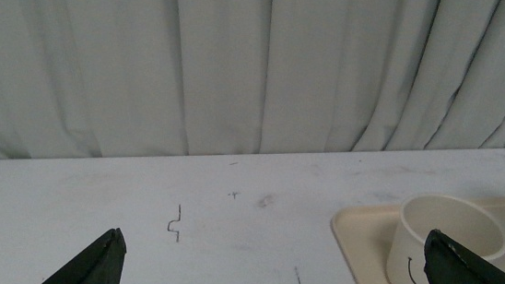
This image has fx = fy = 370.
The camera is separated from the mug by 377mm.
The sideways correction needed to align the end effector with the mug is 226mm to the right.
